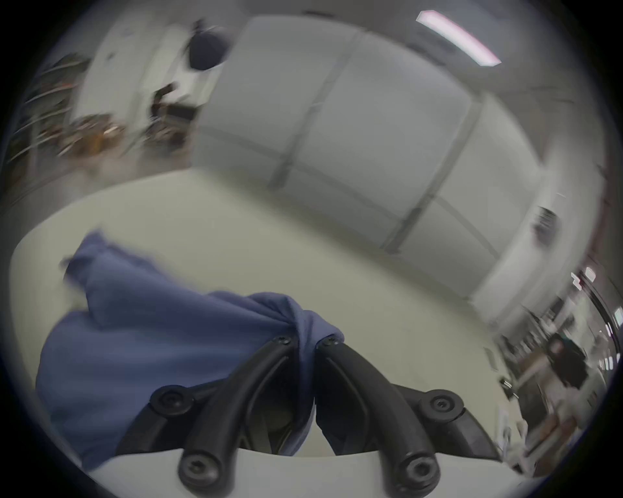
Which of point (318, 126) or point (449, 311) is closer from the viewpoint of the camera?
point (449, 311)

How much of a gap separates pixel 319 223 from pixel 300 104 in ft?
2.874

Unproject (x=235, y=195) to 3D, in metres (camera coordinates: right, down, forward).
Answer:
(-0.333, -0.238, 0.745)

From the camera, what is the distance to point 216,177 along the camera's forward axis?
830 millimetres

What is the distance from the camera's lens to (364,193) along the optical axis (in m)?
1.240

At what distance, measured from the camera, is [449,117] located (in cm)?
86.3

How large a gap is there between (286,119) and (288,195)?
1.854 ft

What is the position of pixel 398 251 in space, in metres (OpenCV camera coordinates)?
(0.700, 0.013, 1.381)

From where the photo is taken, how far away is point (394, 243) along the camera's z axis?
135.6cm

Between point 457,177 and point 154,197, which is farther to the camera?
point 457,177

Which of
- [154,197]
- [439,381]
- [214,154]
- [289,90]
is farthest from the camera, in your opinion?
[214,154]

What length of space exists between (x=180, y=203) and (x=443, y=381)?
99.3 cm

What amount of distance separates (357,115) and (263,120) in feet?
2.152

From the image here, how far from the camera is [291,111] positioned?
103.6 cm

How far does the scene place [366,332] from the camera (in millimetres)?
424

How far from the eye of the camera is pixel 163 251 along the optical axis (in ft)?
1.111

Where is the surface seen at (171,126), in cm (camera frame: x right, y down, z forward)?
(-248.3, -218.7, 214.0)

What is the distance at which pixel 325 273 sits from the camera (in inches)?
22.28

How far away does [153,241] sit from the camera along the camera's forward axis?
0.341 m

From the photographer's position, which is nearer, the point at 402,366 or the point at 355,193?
the point at 402,366

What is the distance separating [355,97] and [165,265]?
137.4 cm

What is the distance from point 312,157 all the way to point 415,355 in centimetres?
124.4

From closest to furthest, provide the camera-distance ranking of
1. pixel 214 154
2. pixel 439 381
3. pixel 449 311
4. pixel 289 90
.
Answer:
1. pixel 439 381
2. pixel 449 311
3. pixel 289 90
4. pixel 214 154
